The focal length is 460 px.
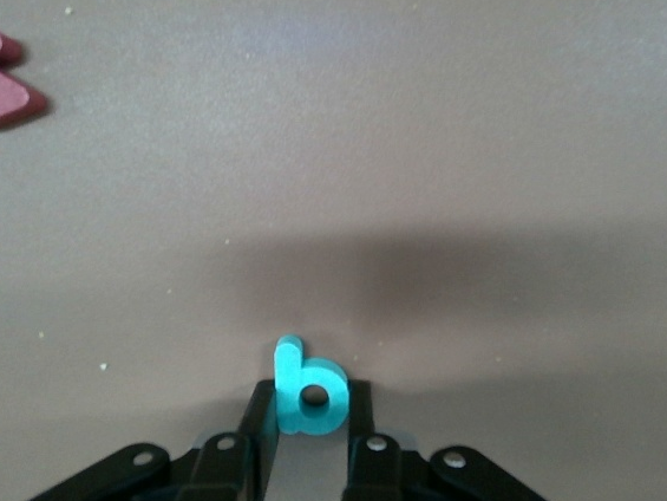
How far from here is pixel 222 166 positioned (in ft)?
0.487

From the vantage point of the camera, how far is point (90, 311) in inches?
6.17

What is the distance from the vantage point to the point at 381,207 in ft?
0.489

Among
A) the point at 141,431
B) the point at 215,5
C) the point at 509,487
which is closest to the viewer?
the point at 509,487

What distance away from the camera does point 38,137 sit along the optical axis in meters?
0.149

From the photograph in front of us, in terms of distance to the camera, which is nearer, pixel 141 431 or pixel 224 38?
pixel 224 38

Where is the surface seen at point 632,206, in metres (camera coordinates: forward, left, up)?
(0.147, -0.098, 0.015)

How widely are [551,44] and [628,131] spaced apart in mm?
38

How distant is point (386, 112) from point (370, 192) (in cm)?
2.6

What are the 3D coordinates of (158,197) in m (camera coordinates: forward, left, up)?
(0.150, 0.057, 0.017)

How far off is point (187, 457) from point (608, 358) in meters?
0.139

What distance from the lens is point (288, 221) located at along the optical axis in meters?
0.150

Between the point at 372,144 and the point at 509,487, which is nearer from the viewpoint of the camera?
the point at 509,487

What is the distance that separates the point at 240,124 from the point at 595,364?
0.145 m

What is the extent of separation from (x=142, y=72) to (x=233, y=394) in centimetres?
11.0

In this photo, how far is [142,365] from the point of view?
0.159m

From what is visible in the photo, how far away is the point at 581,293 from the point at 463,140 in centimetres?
6.6

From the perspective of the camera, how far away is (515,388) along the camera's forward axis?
157 millimetres

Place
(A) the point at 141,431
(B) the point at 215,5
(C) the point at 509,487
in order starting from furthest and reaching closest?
(A) the point at 141,431 → (B) the point at 215,5 → (C) the point at 509,487

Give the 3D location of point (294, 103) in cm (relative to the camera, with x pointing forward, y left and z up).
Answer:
(14.5, 1.2, 4.7)

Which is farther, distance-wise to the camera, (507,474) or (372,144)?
(372,144)

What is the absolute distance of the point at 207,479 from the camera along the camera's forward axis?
0.105 m

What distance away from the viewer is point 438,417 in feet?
0.523
